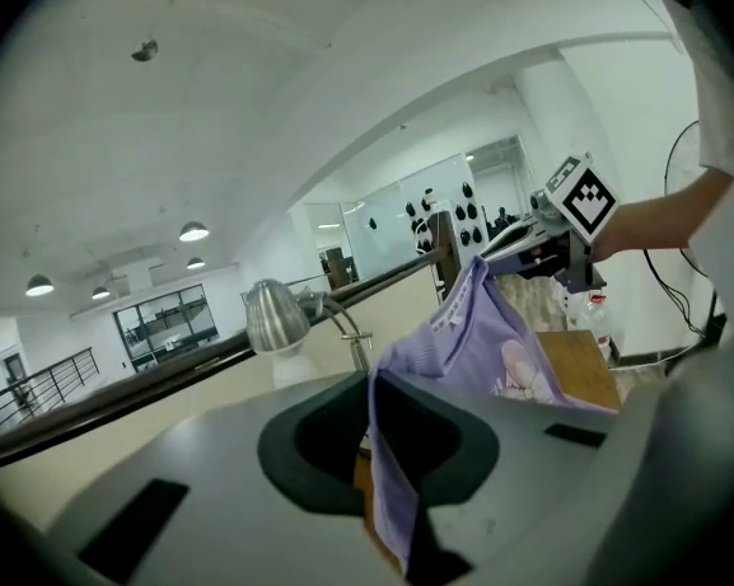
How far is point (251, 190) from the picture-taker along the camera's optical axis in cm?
281.5

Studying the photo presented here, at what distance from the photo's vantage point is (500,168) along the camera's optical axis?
2804 mm

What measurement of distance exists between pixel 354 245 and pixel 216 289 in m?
4.210

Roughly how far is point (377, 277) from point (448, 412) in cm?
60.9

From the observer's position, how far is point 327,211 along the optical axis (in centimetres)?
369.5

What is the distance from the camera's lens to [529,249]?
187mm

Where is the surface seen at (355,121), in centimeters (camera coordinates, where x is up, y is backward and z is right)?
(155.0, -135.6, -10.7)

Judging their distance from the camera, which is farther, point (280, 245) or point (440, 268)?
point (280, 245)

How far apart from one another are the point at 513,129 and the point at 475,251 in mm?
2020

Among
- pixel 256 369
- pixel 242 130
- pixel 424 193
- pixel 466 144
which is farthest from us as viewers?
pixel 424 193

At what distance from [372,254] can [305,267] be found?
1587 mm

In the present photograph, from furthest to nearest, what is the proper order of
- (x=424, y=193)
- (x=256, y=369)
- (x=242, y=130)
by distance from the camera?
1. (x=424, y=193)
2. (x=242, y=130)
3. (x=256, y=369)

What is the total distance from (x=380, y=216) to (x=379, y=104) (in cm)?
261.9

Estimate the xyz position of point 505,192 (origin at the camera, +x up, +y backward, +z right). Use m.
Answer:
(1.917, -2.951, 2.704)

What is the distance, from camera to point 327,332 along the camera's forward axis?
0.438 m

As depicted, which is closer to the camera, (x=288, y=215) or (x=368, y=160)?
(x=288, y=215)

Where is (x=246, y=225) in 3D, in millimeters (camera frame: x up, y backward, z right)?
(1327, -3348, -2439)

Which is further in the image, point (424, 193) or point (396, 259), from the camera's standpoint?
point (396, 259)

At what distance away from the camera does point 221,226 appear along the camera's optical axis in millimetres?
3610

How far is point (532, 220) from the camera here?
20.9cm

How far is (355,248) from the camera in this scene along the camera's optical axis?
4.141 m

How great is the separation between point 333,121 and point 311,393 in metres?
2.259

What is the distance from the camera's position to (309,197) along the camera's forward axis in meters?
3.272
